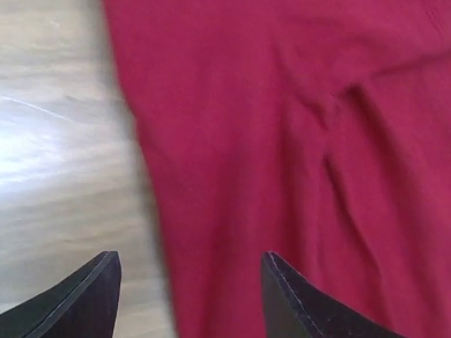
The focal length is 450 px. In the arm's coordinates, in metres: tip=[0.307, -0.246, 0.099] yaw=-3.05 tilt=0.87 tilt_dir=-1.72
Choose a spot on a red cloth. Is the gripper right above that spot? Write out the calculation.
Red cloth: pixel (305, 76)
Where the gripper would land: (150, 238)
Offset right in the picture ≈ 0.081 m
Offset up in the picture ≈ 0.084 m
Picture right, in the arm's axes = (cos(yaw), sin(yaw)) = (cos(-3.05), sin(-3.05)) = (-0.996, -0.091)
Picture up, in the arm's axes = (-sin(yaw), cos(yaw)) = (0.091, -0.996)
Move = offset right * picture right + offset up * picture up = 0.081 * (-0.996, -0.091) + 0.084 * (0.091, -0.996) = (-0.073, -0.091) m
New position = tip + move = (0.307, -0.246) + (-0.073, -0.091) = (0.234, -0.337) m
Distance to move = sqrt((-0.073)^2 + (-0.091)^2) = 0.117 m
Lined up (within 0.02 m)? 0.117 >= 0.02, so no
